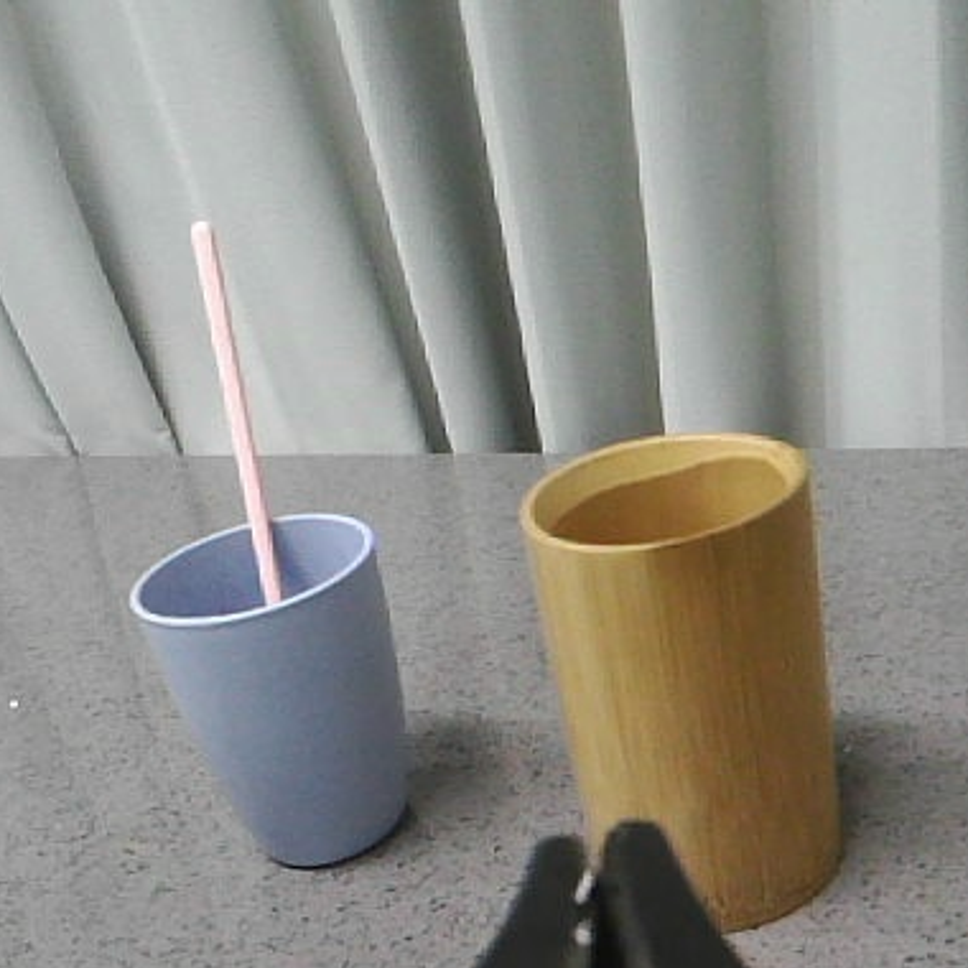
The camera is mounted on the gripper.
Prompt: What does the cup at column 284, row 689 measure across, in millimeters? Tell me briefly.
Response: The cup at column 284, row 689 has a width of 67 millimeters.

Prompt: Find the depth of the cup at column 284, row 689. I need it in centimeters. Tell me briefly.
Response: The distance between the lens and the cup at column 284, row 689 is 38.5 centimeters.

